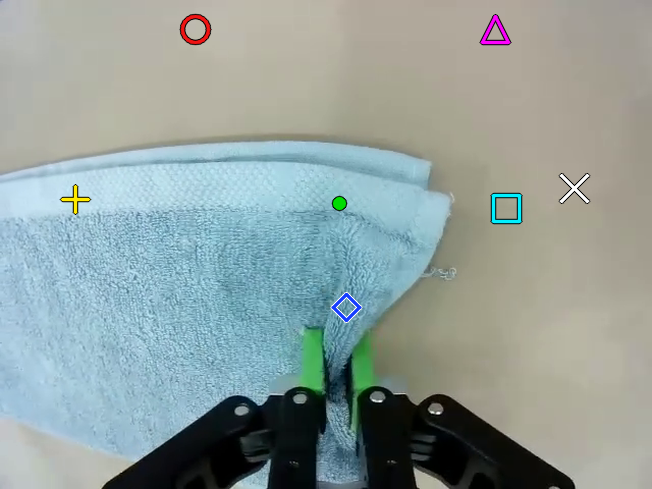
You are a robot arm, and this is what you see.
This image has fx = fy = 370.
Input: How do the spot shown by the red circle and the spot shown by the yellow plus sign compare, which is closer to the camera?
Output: the spot shown by the red circle
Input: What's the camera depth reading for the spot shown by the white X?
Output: 0.128 meters
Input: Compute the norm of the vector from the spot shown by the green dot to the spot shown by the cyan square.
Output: 0.067 meters
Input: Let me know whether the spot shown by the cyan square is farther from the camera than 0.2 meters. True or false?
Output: false
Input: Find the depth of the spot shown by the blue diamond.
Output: 0.129 meters
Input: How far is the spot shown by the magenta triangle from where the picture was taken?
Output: 0.111 meters
